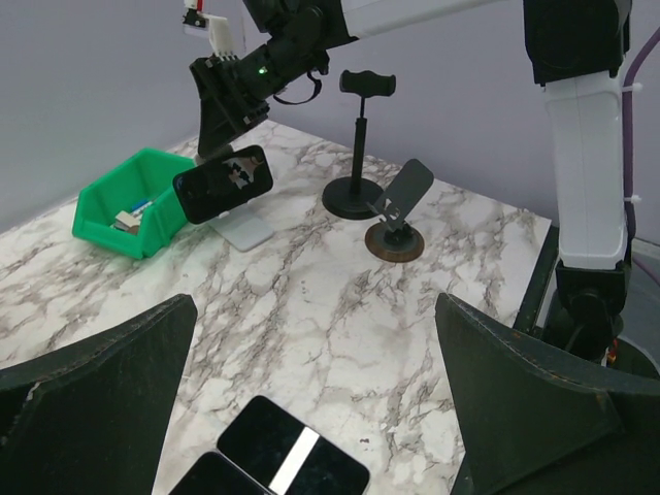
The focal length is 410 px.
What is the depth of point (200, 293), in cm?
54.8
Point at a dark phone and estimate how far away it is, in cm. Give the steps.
Position in the image: (230, 179)
Edges: (181, 203), (266, 162)
Apparent size = sqrt((266 - 181)^2 + (203 - 162)^2) = 94 px
Actual size ≈ 14.6 cm
Depth = focal length * actual size / apparent size = 410 * 14.6 / 94 = 63.7 cm
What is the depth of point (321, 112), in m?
0.891
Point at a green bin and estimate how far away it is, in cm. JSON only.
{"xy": [142, 177], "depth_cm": 67.0}
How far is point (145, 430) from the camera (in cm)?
11.0
